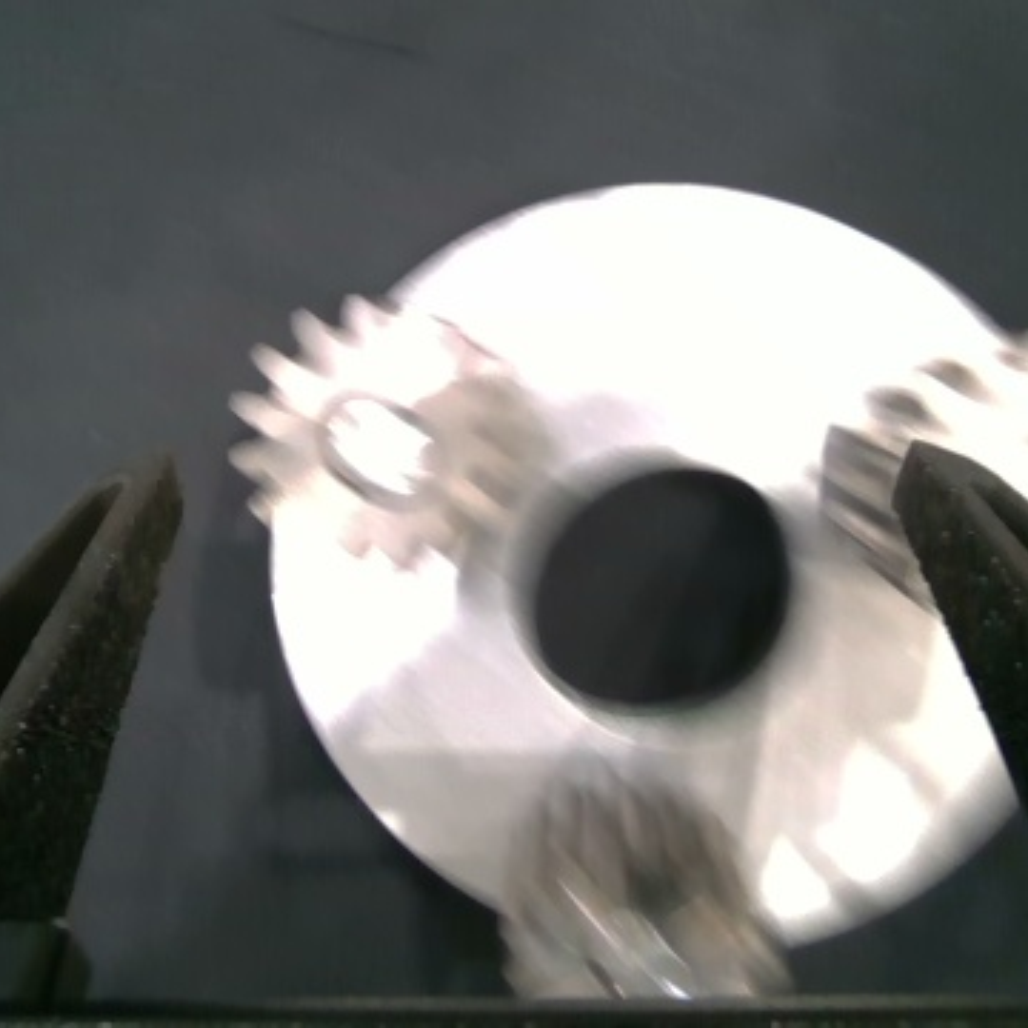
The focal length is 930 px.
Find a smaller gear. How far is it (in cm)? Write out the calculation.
Location: (398, 438)
Edge pixels: (272, 390), (523, 484)
Span in pixels = √((523 - 272)² + (484 - 390)²) = 268 px
Physical span ≈ 4.5 cm
Depth = focal length · physical span / span in pixels = 930 · 4.5 / 268 = 15.6 cm
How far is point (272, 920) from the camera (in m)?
0.195
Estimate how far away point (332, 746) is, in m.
0.173
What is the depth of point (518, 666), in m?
0.168
